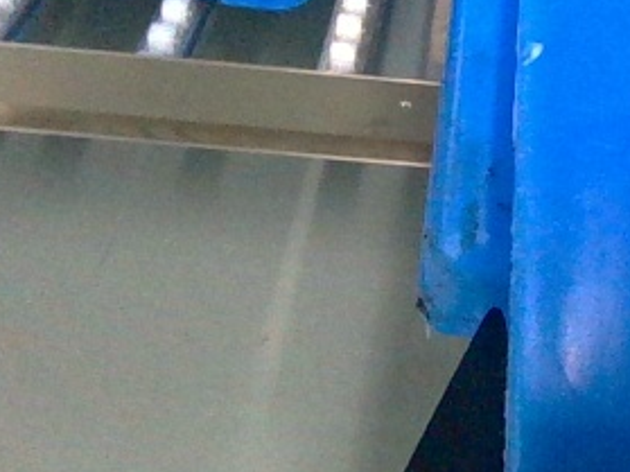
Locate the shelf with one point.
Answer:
[95, 82]

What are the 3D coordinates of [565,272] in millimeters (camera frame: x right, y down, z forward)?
(21, 3, 75)

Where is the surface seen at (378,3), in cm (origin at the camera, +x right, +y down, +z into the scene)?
(5.8, -21.7, 83.6)

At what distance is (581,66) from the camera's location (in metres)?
0.081

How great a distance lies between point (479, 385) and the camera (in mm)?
80

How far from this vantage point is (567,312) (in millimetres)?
73

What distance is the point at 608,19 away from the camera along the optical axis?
8.2cm

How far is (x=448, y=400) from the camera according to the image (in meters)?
0.080

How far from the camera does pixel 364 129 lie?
2.473 ft

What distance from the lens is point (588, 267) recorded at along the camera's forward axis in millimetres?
74

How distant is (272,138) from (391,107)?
109mm

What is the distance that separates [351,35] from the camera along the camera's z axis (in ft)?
2.553
